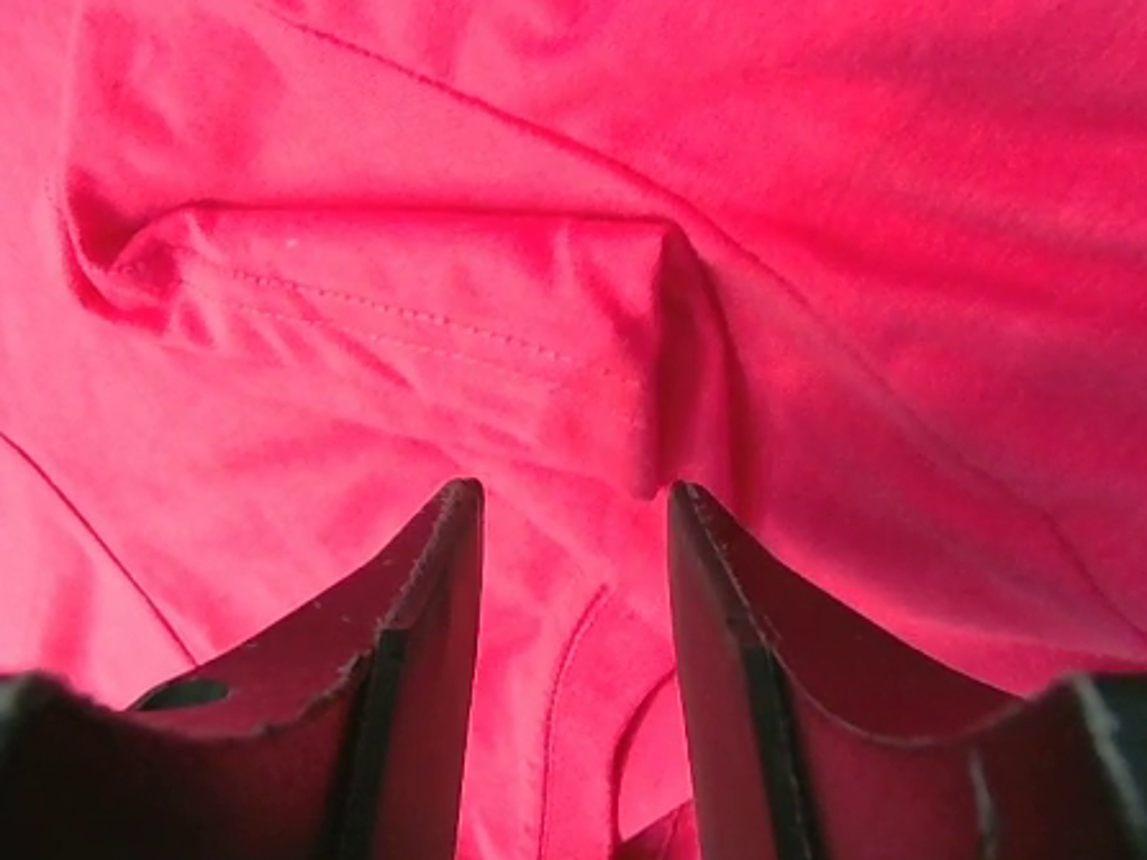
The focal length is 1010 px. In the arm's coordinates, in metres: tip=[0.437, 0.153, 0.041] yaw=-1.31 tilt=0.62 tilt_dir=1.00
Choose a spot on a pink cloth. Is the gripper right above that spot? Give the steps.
Pink cloth: pixel (583, 129)
Going straight down, the gripper lands at: (604, 469)
Error right in the image ≈ -0.006 m
Error up in the image ≈ 0.051 m
Image right, in the arm's axes = (cos(yaw), sin(yaw)) = (cos(-1.31), sin(-1.31)) = (0.258, -0.966)
Image up, in the arm's axes = (-sin(yaw), cos(yaw)) = (0.966, 0.258)
Move = error right * image right + error up * image up = -0.006 * (0.258, -0.966) + 0.051 * (0.966, 0.258) = (0.048, 0.019) m
Target = tip + move = (0.437, 0.153) + (0.048, 0.019) = (0.485, 0.172) m
Length of the move = sqrt(0.048^2 + 0.019^2) = 0.052 m
Lined up (within 0.02 m)? 0.052 >= 0.02, so no
